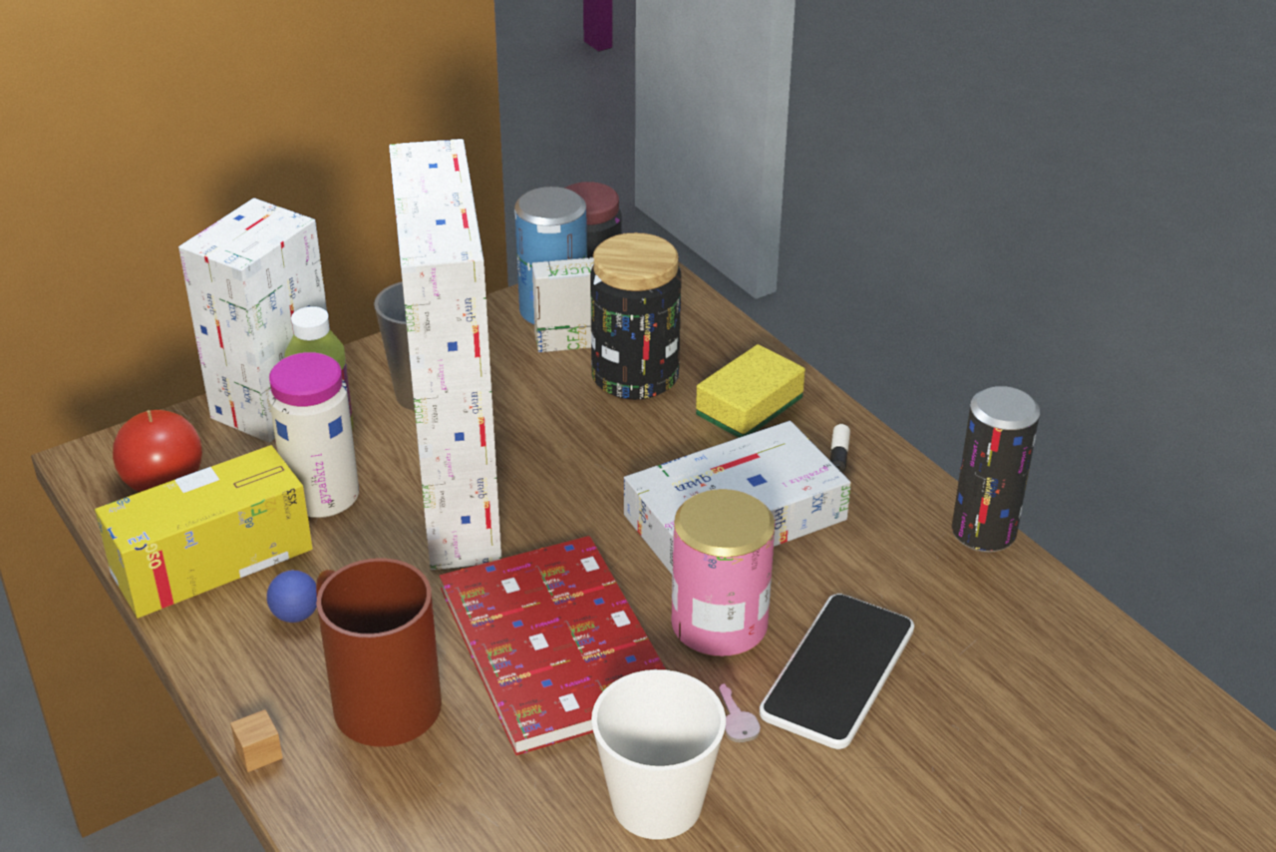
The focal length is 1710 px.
From the jar at (315, 430) to the cup at (658, 736) it is 1.3 ft.
From the surface at (854, 659) to the box at (249, 304) it is 1.9 ft.
From the sponge at (750, 391) to the surface at (961, 309) it is 5.8 ft.
From the surface at (405, 824) to the surface at (390, 659) it is 0.4 ft.
